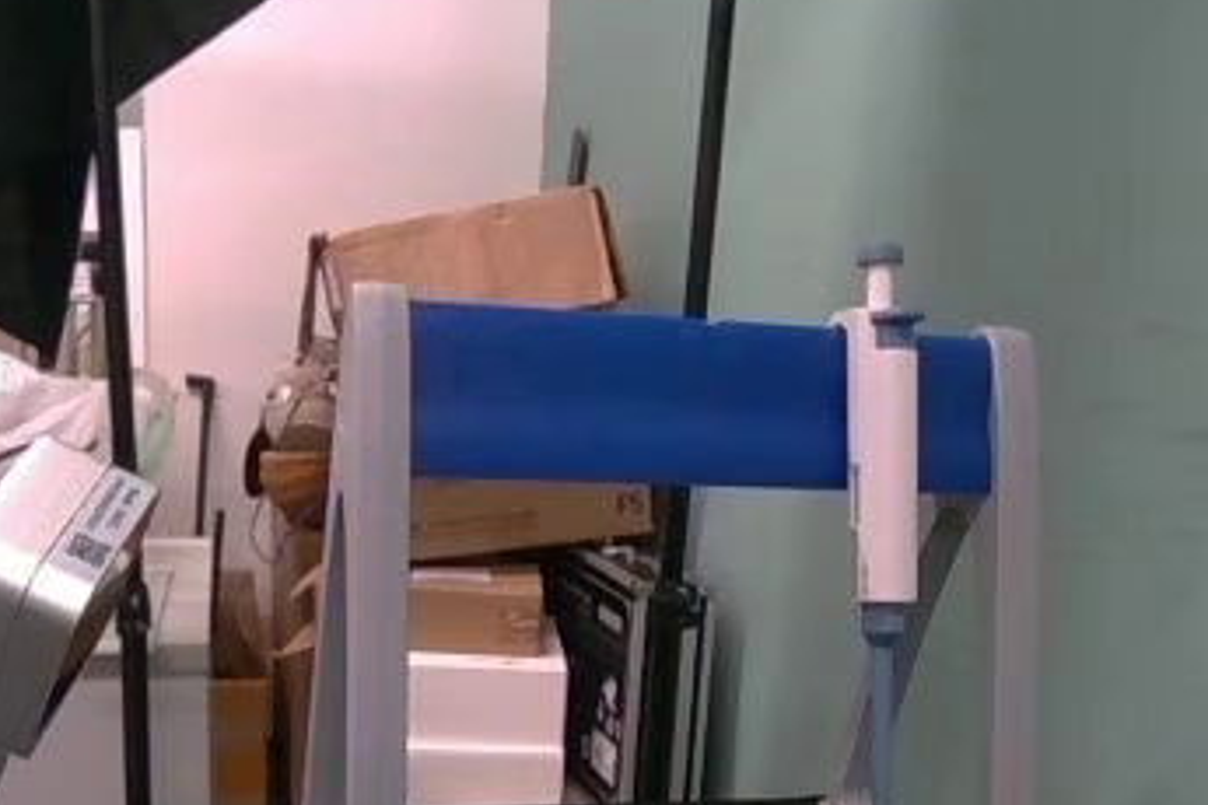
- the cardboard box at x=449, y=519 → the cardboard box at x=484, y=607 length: 14.6 cm
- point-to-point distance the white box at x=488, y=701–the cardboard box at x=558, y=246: 58.8 cm
